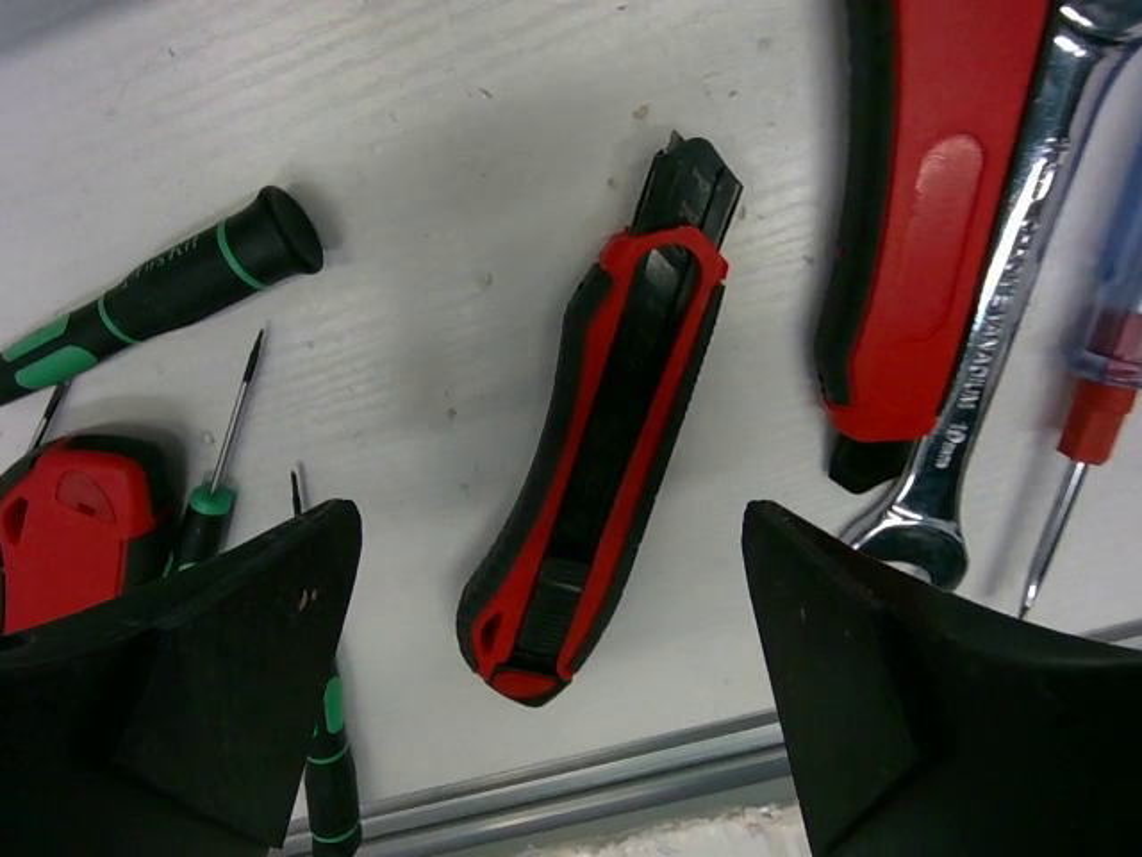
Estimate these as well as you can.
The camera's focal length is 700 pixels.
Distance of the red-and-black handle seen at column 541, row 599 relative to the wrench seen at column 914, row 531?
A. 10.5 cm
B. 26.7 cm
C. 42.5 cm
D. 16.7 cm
A
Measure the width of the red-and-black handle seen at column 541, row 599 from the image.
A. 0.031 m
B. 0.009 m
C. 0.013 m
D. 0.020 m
A
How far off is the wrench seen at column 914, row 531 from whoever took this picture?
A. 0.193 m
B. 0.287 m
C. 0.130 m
A
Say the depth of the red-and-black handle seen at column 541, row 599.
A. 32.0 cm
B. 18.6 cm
B
